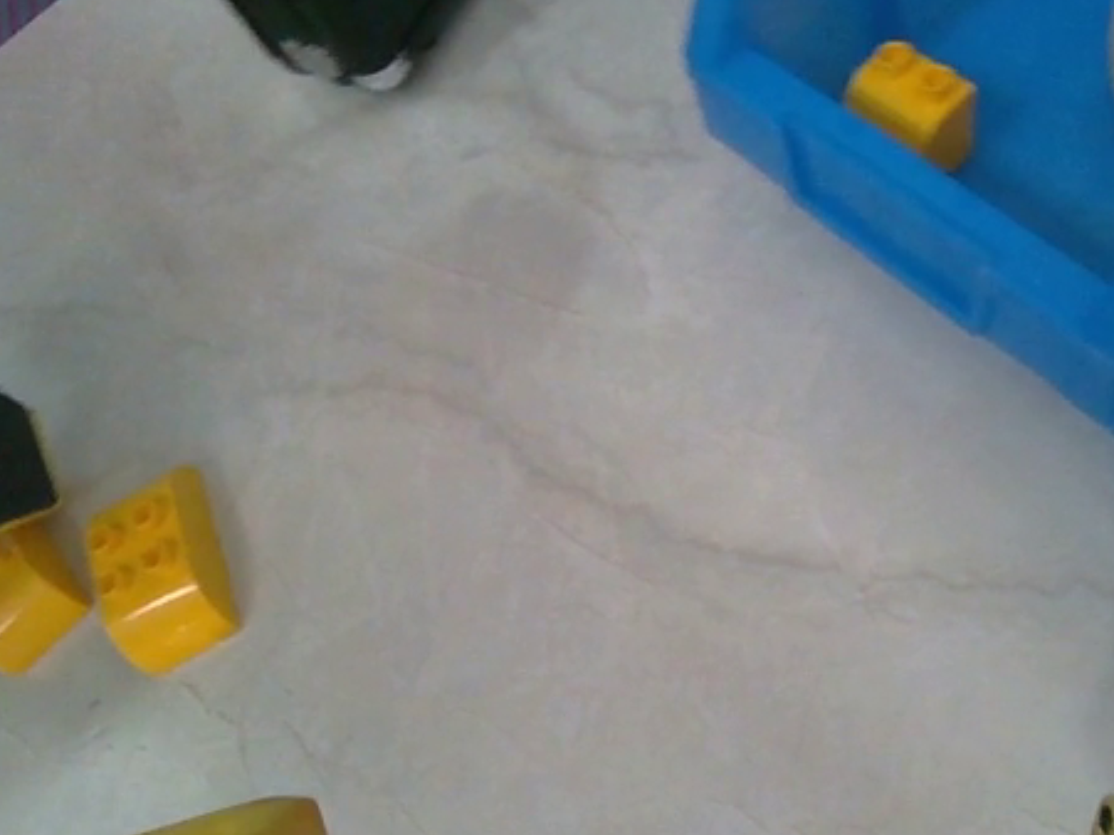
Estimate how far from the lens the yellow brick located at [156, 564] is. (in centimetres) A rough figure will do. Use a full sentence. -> The depth of the yellow brick located at [156, 564] is 29 cm.
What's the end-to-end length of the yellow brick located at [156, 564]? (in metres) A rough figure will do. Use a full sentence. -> Tip to tip, the yellow brick located at [156, 564] measures about 0.05 m.
